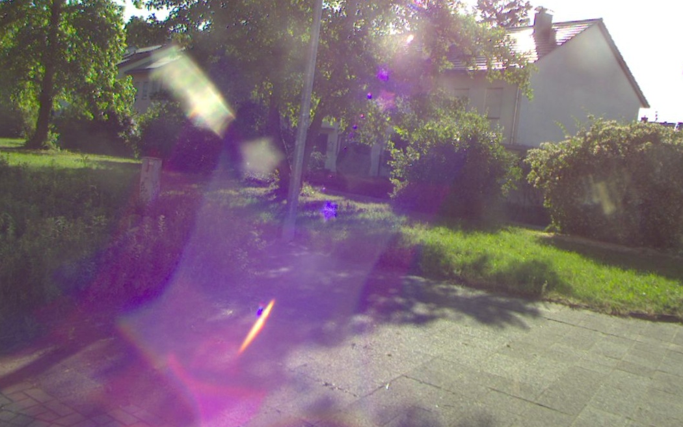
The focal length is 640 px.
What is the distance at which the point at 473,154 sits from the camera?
1789 cm

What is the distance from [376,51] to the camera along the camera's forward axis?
50.9 feet

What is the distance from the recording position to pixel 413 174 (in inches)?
726

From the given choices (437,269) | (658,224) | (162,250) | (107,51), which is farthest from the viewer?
(107,51)

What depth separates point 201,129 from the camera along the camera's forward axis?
2303cm

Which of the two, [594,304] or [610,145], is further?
[610,145]

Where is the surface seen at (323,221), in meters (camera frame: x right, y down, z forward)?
(-0.33, 0.14, 11.90)

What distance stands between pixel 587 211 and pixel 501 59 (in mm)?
4283

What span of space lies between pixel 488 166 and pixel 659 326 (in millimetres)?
10653

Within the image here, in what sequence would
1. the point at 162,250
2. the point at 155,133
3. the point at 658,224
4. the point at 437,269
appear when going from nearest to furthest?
the point at 162,250 → the point at 437,269 → the point at 658,224 → the point at 155,133

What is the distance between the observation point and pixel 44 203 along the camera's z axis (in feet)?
25.8

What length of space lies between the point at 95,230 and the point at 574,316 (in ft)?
17.3

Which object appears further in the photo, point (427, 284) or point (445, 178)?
point (445, 178)

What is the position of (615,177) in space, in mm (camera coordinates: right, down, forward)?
(6235, -809, 14662)

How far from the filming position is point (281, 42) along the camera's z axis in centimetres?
1577

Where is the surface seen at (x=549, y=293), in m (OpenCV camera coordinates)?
(2.62, 0.97, 8.22)

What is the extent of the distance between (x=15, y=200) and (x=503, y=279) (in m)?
6.25

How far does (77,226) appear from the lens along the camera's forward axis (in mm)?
6429

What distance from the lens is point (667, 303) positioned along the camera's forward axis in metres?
8.21

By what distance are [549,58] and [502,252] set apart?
70.3 feet

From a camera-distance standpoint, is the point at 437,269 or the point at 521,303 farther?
the point at 437,269

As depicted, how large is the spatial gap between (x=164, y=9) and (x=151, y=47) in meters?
1.53

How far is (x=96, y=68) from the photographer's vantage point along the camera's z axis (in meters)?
29.1
